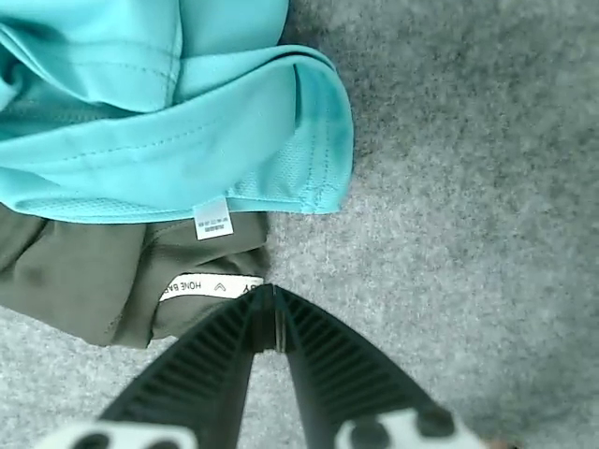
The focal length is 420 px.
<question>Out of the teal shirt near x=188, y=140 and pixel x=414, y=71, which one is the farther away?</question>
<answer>pixel x=414, y=71</answer>
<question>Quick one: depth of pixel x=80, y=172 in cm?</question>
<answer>13</answer>
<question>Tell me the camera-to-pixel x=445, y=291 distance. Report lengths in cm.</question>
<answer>20</answer>
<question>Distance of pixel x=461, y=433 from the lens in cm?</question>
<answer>7</answer>
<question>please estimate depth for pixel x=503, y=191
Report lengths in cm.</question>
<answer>19</answer>
